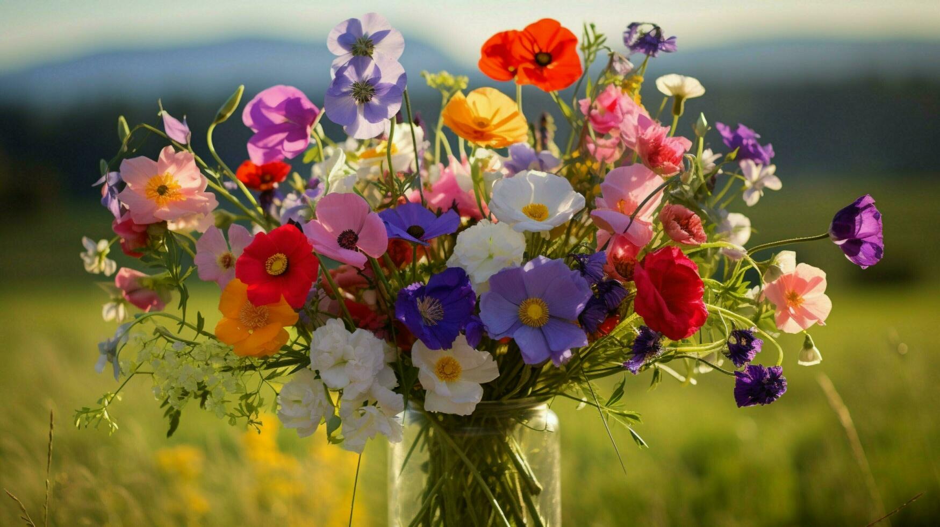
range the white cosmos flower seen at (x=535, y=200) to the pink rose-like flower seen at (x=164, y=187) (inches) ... 9
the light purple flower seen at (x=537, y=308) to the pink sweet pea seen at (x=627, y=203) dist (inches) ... 3
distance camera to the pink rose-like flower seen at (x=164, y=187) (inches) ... 29
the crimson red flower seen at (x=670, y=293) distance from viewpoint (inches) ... 26
